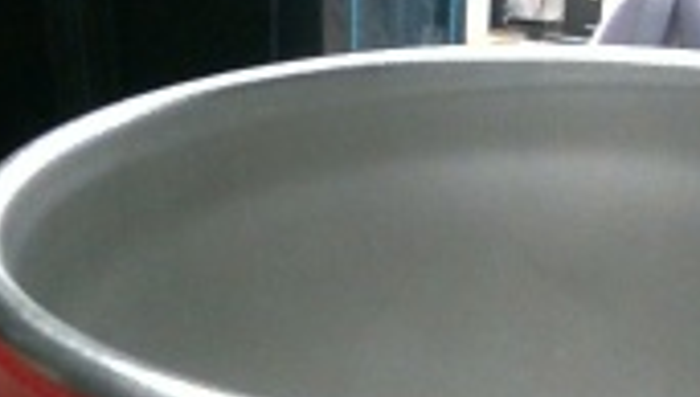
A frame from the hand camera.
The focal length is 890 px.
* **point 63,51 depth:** 57 inches
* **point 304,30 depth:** 55 inches
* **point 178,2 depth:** 56 inches
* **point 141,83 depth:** 58 inches
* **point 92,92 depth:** 58 inches
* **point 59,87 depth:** 58 inches
